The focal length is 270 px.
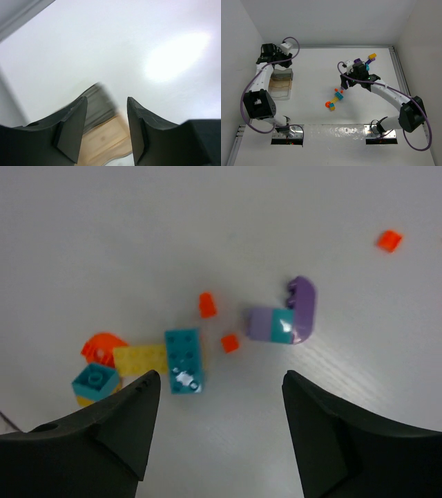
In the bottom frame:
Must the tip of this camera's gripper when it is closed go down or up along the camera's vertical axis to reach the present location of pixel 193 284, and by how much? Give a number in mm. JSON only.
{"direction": "up", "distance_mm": 75}

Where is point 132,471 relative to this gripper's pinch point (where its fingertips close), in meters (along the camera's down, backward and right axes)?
(0.029, 0.046, -0.033)

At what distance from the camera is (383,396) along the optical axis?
267 millimetres

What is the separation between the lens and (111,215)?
0.972 feet

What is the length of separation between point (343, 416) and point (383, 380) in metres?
0.222

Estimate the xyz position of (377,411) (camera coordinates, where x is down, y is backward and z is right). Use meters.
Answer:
(0.077, -0.268, 0.152)

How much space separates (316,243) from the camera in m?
0.270

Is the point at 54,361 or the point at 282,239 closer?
the point at 282,239

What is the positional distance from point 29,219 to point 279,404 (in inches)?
13.75

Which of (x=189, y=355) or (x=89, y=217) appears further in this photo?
(x=89, y=217)

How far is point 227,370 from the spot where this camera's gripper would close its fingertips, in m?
0.138

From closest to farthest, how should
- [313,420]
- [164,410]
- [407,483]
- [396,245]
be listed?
[407,483] < [313,420] < [396,245] < [164,410]

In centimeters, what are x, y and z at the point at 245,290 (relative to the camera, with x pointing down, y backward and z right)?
(-4.4, -28.0, 2.2)

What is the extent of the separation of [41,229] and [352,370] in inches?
14.75

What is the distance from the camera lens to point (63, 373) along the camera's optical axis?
311mm

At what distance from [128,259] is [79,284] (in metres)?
0.065

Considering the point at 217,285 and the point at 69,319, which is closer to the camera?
the point at 217,285

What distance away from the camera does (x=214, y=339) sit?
28.6cm

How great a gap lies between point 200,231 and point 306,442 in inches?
9.41

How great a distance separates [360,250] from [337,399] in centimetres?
21.8

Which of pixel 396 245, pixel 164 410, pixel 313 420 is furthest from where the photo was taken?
pixel 164 410

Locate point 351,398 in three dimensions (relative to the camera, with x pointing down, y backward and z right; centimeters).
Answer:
(6.5, -27.1, 12.8)

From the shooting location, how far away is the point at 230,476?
29.0 centimetres

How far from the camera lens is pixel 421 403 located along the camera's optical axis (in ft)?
0.861

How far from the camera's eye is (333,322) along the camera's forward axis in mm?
271

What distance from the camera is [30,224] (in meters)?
0.310

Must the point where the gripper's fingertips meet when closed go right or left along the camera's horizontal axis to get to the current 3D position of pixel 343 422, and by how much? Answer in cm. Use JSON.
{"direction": "right", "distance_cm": 3.6}
